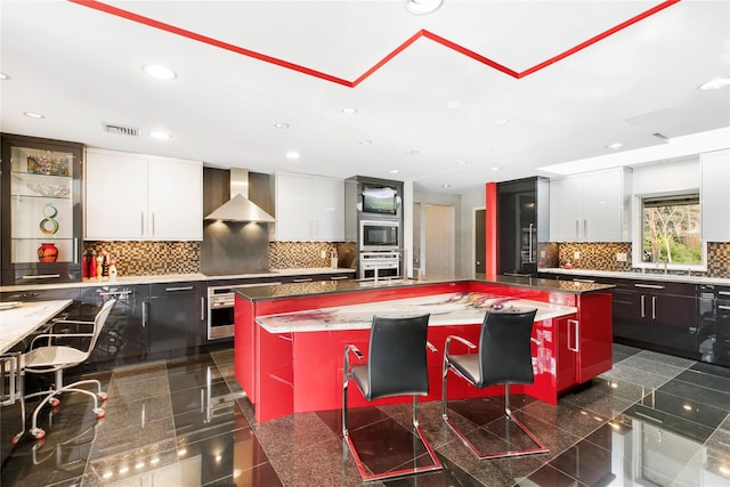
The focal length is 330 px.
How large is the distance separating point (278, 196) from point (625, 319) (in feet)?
17.0

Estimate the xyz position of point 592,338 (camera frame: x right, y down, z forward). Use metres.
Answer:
(2.11, 0.88, 3.10)

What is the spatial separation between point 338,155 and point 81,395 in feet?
11.7

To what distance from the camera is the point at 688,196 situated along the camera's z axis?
461cm

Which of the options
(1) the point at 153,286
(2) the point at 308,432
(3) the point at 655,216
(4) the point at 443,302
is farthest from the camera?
(3) the point at 655,216

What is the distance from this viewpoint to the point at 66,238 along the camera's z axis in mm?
3666

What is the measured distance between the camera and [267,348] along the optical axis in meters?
2.59

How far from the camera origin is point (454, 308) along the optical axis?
2732 mm

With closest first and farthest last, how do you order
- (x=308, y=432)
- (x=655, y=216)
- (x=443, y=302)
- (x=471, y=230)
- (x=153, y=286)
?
(x=308, y=432), (x=443, y=302), (x=153, y=286), (x=655, y=216), (x=471, y=230)

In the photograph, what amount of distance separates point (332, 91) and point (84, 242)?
3.70 metres

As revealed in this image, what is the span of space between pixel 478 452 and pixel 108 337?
3854 millimetres

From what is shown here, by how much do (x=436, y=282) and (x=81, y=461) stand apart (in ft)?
9.54

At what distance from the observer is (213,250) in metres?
4.86

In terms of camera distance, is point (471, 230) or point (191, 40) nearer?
point (191, 40)

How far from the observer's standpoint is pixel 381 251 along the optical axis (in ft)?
18.3

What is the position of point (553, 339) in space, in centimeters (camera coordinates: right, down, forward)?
(162, 82, 286)

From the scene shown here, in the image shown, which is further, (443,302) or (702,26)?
(443,302)

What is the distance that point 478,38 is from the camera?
184cm

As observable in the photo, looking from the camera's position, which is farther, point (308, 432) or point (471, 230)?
point (471, 230)

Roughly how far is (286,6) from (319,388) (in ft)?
8.40

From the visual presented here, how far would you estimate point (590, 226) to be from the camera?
5258mm

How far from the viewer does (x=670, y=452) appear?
7.20 ft

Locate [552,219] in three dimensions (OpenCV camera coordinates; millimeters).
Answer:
(3230, -412, 5750)
